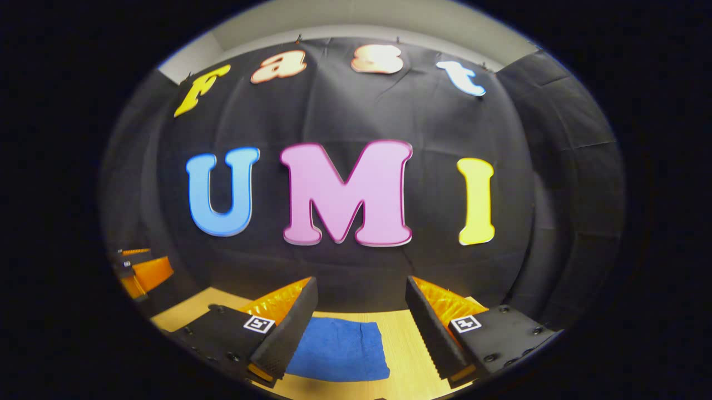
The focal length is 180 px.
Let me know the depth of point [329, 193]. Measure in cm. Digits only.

49.5

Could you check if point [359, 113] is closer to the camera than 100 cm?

yes

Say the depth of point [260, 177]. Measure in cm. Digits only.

49.5

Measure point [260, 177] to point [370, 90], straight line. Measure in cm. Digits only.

50.2

